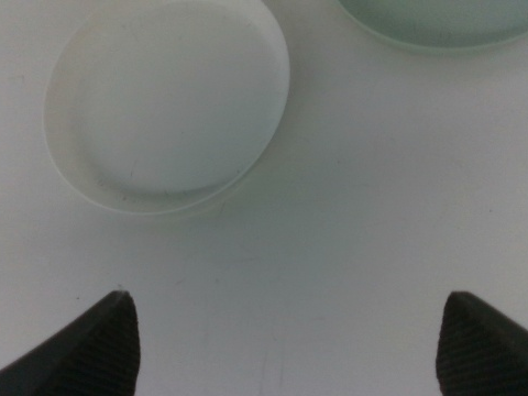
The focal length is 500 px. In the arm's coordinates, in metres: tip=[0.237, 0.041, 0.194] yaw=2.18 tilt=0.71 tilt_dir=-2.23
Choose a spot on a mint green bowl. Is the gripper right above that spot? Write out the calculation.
Mint green bowl: pixel (454, 20)
Where the gripper would land: (354, 349)
Error right in the image: about 0.079 m
Error up in the image: about 0.215 m
Image right, in the arm's axes = (cos(yaw), sin(yaw)) = (cos(2.18), sin(2.18)) = (-0.572, 0.820)
Image up, in the arm's axes = (-sin(yaw), cos(yaw)) = (-0.820, -0.572)
Move = error right * image right + error up * image up = 0.079 * (-0.572, 0.820) + 0.215 * (-0.820, -0.572) = (-0.221, -0.058) m
New position = tip + move = (0.237, 0.041) + (-0.221, -0.058) = (0.016, -0.017) m
Length of the move = sqrt((-0.221)^2 + (-0.058)^2) = 0.228 m
Lined up (within 0.02 m)? 0.228 >= 0.02, so no
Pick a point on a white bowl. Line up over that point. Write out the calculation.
White bowl: pixel (169, 105)
Where the gripper would land: (354, 349)
Error right in the image: about -0.125 m
Error up in the image: about 0.174 m
Image right, in the arm's axes = (cos(yaw), sin(yaw)) = (cos(2.18), sin(2.18)) = (-0.572, 0.820)
Image up, in the arm's axes = (-sin(yaw), cos(yaw)) = (-0.820, -0.572)
Move = error right * image right + error up * image up = -0.125 * (-0.572, 0.820) + 0.174 * (-0.820, -0.572) = (-0.071, -0.202) m
New position = tip + move = (0.237, 0.041) + (-0.071, -0.202) = (0.166, -0.161) m
Length of the move = sqrt((-0.071)^2 + (-0.202)^2) = 0.214 m
Lined up already (within 0.02 m)? 0.214 >= 0.02, so no
